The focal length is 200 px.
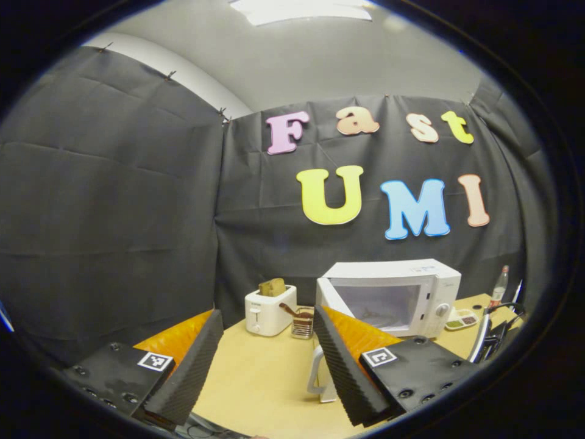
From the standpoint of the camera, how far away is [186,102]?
0.952 meters

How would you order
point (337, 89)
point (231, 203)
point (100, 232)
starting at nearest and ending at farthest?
point (100, 232) → point (231, 203) → point (337, 89)

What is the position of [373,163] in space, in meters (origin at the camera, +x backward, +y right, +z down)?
(-0.954, 0.448, -0.341)

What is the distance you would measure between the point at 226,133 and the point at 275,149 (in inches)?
18.32

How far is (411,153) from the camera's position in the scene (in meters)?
0.889

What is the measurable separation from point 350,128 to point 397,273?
979 millimetres

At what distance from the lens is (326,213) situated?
963mm

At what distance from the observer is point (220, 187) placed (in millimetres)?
1126

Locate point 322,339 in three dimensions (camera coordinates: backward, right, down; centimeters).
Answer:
(-11.0, 2.4, 9.3)

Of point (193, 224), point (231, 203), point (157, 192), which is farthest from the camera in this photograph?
point (231, 203)

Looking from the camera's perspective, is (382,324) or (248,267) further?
(248,267)

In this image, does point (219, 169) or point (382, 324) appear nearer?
point (382, 324)

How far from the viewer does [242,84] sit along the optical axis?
7.126 ft

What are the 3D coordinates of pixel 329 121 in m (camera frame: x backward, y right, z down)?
(-1.113, 0.266, -0.718)

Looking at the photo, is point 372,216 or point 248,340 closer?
point 248,340

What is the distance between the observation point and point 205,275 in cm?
93.6

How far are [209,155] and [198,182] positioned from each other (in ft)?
0.814

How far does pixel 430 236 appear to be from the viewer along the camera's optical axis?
30.93 inches

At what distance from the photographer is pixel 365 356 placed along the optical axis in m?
0.065

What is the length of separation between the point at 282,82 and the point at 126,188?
264.8 cm

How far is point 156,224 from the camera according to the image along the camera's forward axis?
2.406 feet

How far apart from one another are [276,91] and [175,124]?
2.175 m

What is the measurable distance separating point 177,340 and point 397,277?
54.6 cm
